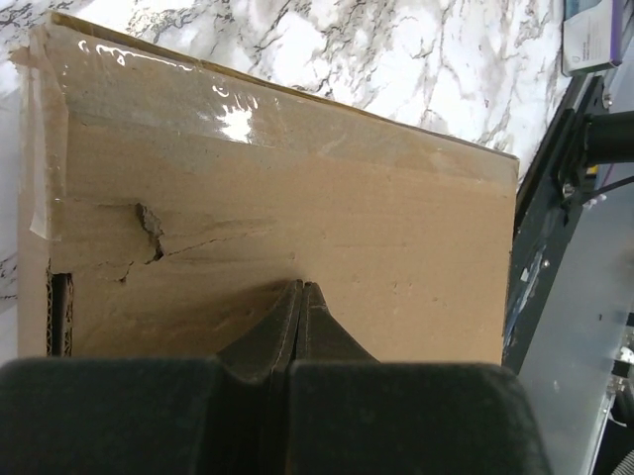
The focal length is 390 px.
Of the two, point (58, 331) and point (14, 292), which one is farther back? point (14, 292)
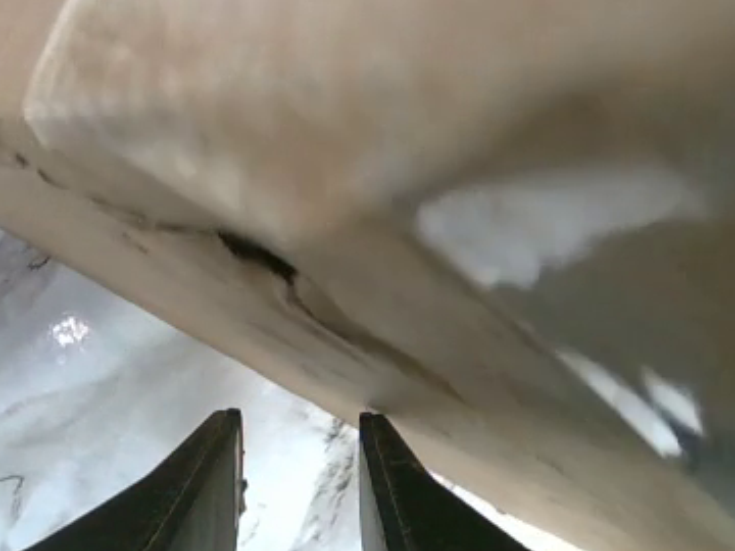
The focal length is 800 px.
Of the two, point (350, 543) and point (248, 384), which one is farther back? point (350, 543)
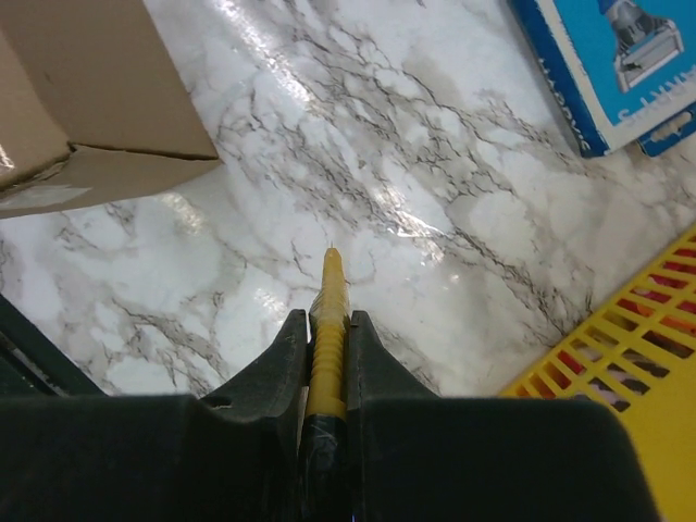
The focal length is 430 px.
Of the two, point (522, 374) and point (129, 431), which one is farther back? point (522, 374)
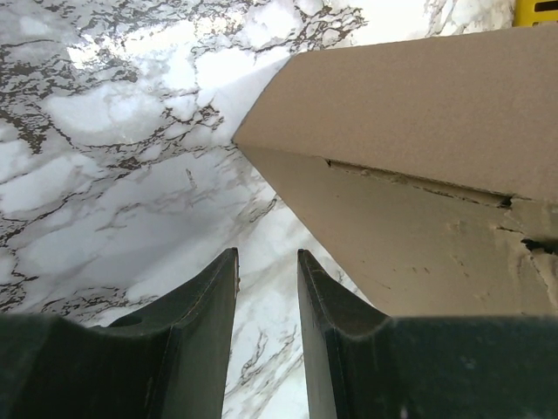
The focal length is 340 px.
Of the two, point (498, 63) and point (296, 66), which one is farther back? point (296, 66)
